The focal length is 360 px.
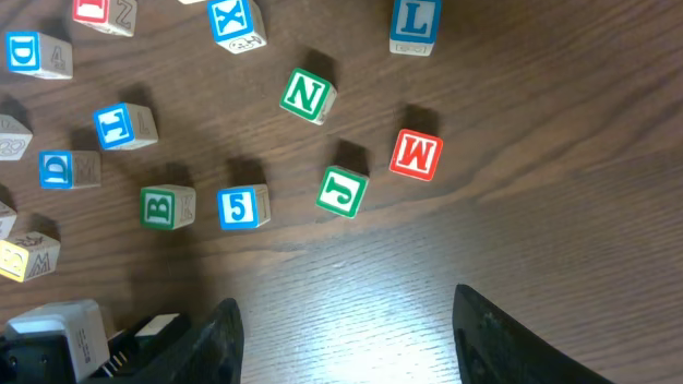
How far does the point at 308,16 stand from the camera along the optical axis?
0.274m

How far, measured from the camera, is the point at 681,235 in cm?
25.5

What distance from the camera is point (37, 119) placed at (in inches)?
12.32

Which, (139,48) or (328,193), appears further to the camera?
(139,48)

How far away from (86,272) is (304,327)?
21.0 centimetres

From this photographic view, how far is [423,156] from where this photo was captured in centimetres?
24.3

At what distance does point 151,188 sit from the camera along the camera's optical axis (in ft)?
0.898

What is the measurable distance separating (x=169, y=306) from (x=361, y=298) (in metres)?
0.173

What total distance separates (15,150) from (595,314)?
0.501 m

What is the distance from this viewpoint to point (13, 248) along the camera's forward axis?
29.5 cm

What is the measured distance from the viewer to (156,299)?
1.035 feet

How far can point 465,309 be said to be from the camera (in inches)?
3.33

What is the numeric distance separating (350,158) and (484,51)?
0.414 ft

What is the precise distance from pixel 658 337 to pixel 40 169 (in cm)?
49.8

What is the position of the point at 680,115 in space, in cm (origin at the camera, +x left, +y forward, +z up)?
(-23.6, 24.7, 5.3)

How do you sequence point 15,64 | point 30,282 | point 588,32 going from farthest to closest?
point 30,282
point 15,64
point 588,32

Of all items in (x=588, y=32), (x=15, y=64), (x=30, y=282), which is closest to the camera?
(x=588, y=32)

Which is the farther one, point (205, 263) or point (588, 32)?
point (205, 263)

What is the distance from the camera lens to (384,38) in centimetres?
26.8

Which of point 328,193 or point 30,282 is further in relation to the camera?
point 30,282

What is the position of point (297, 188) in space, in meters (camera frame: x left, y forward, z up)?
(0.036, 0.288, 0.003)

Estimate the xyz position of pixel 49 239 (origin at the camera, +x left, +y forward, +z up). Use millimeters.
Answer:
(269, 320, -44)

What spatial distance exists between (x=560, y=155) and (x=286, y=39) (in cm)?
22.5
